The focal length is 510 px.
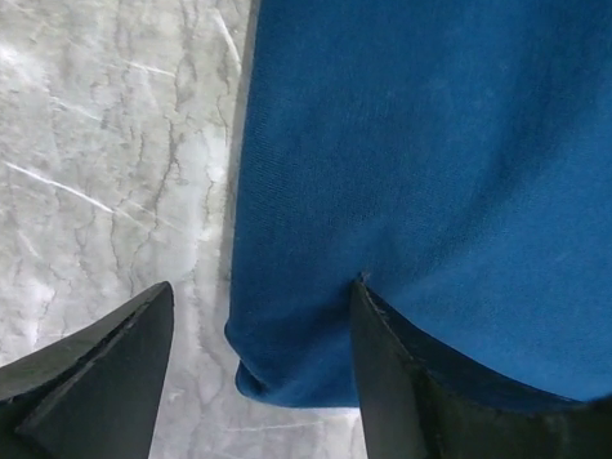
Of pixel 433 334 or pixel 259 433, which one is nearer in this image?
pixel 433 334

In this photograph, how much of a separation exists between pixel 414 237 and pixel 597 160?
0.052 meters

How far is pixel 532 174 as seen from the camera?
5.47 inches

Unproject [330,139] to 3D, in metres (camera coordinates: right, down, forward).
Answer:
(0.006, -0.024, 0.137)

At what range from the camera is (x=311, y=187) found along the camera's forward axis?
141 millimetres

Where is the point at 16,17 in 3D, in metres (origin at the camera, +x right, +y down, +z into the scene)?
(-0.074, -0.054, 0.125)

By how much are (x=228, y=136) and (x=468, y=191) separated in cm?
6.9

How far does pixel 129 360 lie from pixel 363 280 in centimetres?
7.2

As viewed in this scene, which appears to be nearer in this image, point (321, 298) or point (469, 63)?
point (469, 63)

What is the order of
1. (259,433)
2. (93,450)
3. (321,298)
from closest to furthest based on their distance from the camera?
(93,450) < (321,298) < (259,433)

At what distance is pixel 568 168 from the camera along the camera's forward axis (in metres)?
0.139

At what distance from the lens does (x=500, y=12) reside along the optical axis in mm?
128

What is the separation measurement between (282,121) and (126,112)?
4.4cm

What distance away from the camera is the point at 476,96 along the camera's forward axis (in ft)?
0.441

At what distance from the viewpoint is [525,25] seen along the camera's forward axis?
0.129m

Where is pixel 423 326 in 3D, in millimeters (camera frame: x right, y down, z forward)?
(36, 30, 160)

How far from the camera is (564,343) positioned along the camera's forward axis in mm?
164

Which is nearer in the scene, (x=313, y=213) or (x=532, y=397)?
(x=532, y=397)

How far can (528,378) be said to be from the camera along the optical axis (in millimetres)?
168

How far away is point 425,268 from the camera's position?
0.491 feet

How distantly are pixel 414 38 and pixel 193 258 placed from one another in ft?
0.292

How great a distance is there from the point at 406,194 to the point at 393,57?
0.037 metres

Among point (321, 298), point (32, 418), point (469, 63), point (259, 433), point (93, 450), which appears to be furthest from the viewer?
point (259, 433)
